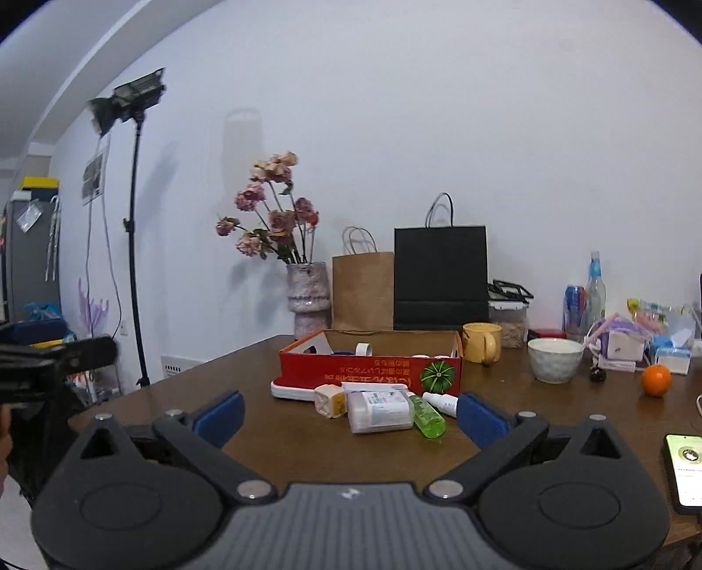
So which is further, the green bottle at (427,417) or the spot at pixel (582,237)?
The spot at pixel (582,237), it's more distant.
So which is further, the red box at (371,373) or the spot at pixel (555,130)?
The spot at pixel (555,130), it's more distant.
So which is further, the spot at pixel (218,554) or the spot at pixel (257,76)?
The spot at pixel (257,76), it's more distant.
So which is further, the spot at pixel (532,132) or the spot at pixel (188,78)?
The spot at pixel (188,78), it's more distant.
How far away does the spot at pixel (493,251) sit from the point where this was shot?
I'd estimate 87.6cm.
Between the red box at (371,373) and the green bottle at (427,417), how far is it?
It comes to 17.0cm.
